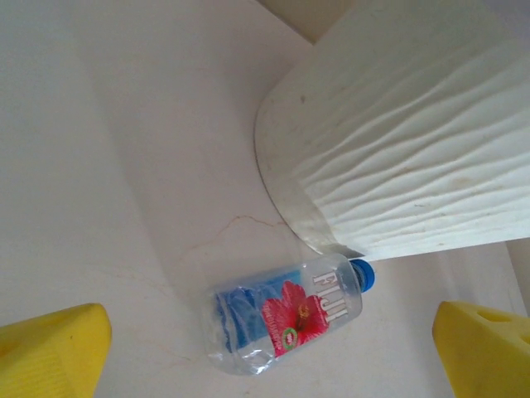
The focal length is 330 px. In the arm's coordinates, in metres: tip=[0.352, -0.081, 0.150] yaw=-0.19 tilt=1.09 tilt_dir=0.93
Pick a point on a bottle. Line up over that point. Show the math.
Bottle: pixel (262, 317)
Going straight down, the gripper lands at: (120, 343)
Error right in the picture ≈ 0.065 m
Error up in the picture ≈ 0.015 m
Picture right, in the arm's axes = (cos(yaw), sin(yaw)) = (cos(-0.19), sin(-0.19)) = (0.982, -0.189)
Picture up, in the arm's axes = (-sin(yaw), cos(yaw)) = (0.189, 0.982)
Move = error right × picture right + error up × picture up = 0.065 × (0.982, -0.189) + 0.015 × (0.189, 0.982) = (0.067, 0.002) m
Target = tip + move = (0.352, -0.081) + (0.067, 0.002) = (0.419, -0.079) m
Length of the move = √(0.067² + 0.002²) = 0.067 m
Lined up before the move (within 0.02 m)? 0.067 ≥ 0.02, so no
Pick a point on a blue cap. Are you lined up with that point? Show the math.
Blue cap: pixel (363, 269)
Going straight down, the gripper lands at: (120, 343)
Error right in the picture ≈ 0.184 m
Error up in the picture ≈ 0.064 m
Picture right, in the arm's axes = (cos(yaw), sin(yaw)) = (cos(-0.19), sin(-0.19)) = (0.982, -0.189)
Picture up, in the arm's axes = (-sin(yaw), cos(yaw)) = (0.189, 0.982)
Move = error right × picture right + error up × picture up = 0.184 × (0.982, -0.189) + 0.064 × (0.189, 0.982) = (0.193, 0.028) m
Target = tip + move = (0.352, -0.081) + (0.193, 0.028) = (0.545, -0.053) m
Length of the move = √(0.193² + 0.028²) = 0.195 m
Lined up (within 0.02 m)? 0.195 ≥ 0.02, so no
